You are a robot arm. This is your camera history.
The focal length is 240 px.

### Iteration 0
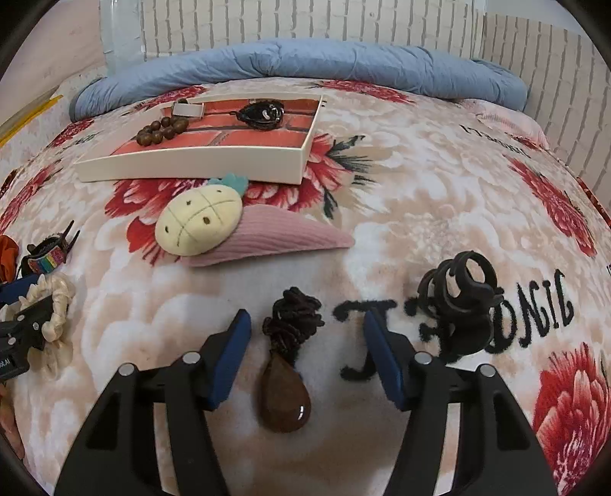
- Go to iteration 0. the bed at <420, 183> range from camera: 21.7 cm
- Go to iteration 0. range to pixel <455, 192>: 20.7 cm

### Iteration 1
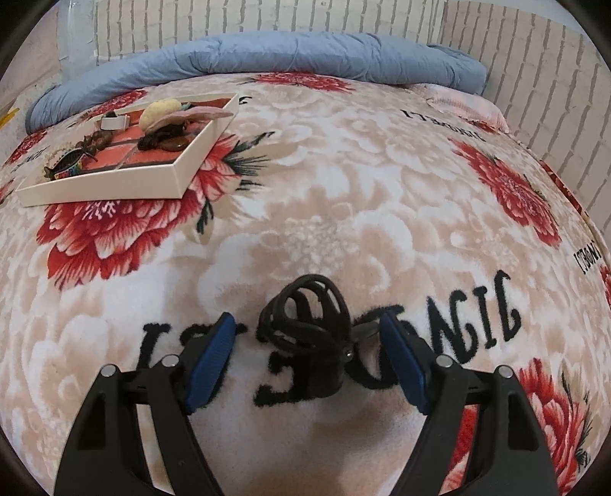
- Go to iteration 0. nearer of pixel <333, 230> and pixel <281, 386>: pixel <281, 386>
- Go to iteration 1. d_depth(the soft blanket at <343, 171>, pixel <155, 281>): 9.0 cm

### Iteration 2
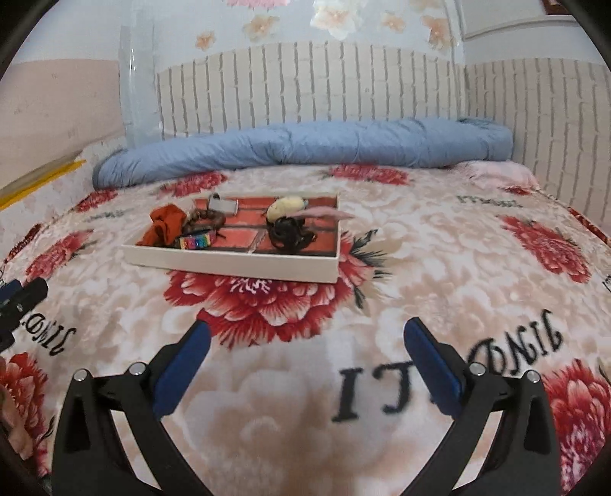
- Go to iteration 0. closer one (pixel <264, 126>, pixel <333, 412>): pixel <333, 412>
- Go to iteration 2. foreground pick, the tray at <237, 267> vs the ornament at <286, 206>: the tray
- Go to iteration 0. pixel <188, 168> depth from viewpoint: 19.6 cm
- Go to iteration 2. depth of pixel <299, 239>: 30.8 cm
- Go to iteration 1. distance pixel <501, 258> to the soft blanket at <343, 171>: 18.2 cm
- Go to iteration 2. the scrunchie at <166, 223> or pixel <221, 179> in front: the scrunchie at <166, 223>
